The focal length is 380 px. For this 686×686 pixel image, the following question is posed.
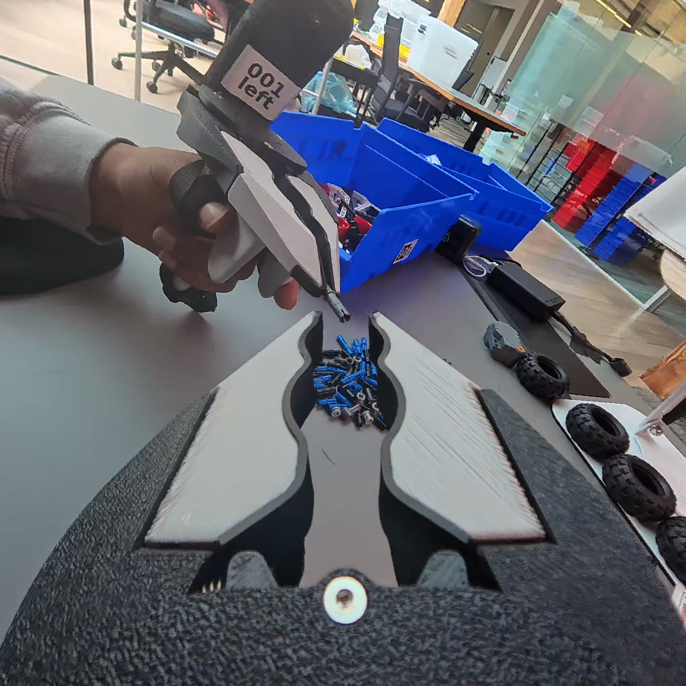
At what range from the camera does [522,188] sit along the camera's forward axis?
0.746 meters

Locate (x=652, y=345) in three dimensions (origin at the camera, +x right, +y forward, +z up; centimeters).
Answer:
(230.1, 280.1, -2.4)

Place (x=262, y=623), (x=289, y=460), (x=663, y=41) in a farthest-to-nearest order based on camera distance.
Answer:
1. (x=663, y=41)
2. (x=289, y=460)
3. (x=262, y=623)

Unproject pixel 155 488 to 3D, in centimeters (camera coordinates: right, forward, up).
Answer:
(-3.5, 7.1, -2.7)

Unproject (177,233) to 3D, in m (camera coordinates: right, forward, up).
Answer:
(-0.103, 0.242, 0.068)

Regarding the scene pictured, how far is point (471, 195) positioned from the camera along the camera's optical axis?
0.514m

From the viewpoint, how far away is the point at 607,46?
4264 mm

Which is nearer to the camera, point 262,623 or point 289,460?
point 262,623

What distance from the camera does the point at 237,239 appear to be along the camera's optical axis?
192mm

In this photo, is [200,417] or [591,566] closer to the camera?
[591,566]

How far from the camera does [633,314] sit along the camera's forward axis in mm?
3203

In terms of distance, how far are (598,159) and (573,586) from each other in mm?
5592

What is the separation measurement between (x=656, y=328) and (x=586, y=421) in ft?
12.259

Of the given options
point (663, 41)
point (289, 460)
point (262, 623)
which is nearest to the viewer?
point (262, 623)

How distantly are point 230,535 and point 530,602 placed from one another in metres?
0.047

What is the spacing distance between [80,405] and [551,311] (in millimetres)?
571

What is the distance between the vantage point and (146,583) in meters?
0.056

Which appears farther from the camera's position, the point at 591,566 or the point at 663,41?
the point at 663,41

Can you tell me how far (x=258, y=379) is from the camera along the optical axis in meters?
0.099

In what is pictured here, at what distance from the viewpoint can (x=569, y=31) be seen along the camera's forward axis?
472.5cm

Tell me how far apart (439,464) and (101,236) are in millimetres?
305

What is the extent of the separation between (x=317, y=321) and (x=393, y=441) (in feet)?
0.190

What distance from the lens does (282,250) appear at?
166mm
